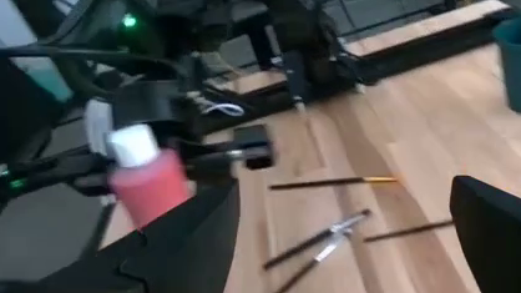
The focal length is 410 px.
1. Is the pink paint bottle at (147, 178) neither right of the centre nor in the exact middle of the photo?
yes
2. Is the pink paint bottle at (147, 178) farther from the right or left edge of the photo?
right
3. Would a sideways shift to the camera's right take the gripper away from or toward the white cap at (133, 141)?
away from
